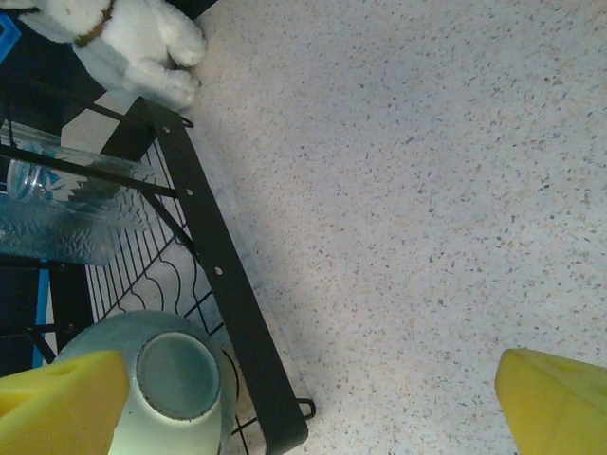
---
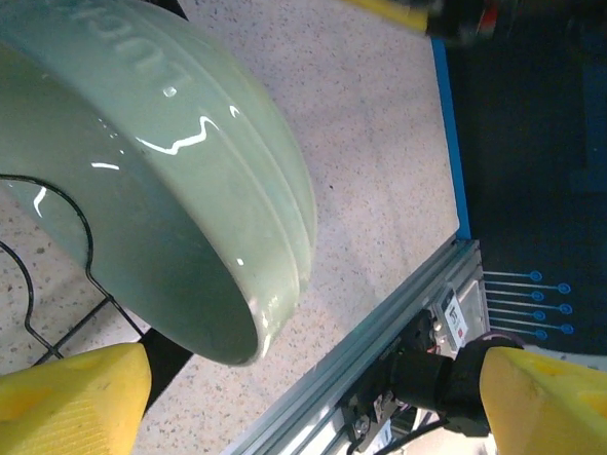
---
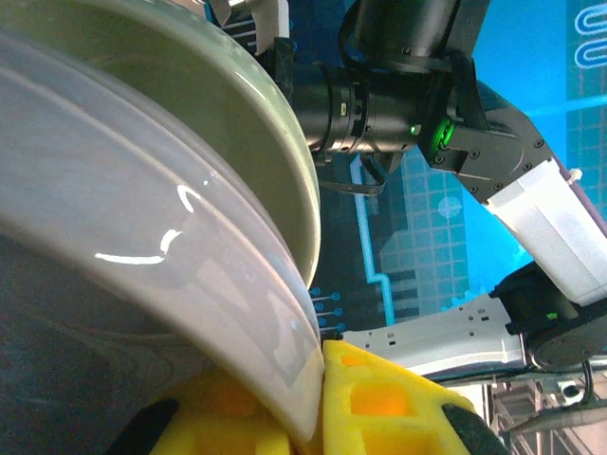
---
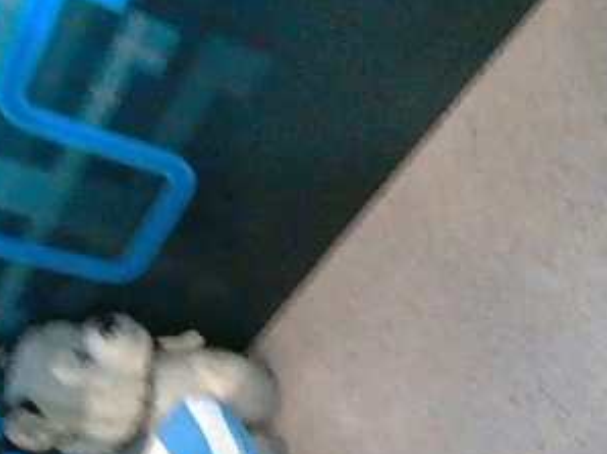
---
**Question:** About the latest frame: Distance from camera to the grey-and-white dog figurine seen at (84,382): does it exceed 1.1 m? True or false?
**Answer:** False.

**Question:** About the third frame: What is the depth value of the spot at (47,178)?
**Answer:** Approximately 0.044 m.

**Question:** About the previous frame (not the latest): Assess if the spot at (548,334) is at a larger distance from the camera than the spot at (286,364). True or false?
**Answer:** True.

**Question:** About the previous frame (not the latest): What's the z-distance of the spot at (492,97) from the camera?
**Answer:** Approximately 0.240 m.

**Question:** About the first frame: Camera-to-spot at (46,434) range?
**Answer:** Approximately 0.067 m.

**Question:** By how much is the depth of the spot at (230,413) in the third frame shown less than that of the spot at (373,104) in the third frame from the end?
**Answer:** 0.391 m.

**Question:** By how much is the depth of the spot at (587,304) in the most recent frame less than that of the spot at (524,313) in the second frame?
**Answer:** 0.233 m.

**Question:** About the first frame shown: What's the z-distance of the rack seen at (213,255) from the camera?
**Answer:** Approximately 0.336 m.

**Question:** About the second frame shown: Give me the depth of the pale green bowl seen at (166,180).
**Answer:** Approximately 0.094 m.

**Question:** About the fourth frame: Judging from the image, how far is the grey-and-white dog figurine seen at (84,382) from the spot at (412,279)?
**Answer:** Approximately 0.256 m.

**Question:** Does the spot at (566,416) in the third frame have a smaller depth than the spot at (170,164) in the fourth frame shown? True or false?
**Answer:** False.

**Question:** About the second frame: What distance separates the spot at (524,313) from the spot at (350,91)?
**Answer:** Approximately 0.519 m.

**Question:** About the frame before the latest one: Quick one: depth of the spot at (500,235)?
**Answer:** Approximately 0.731 m.

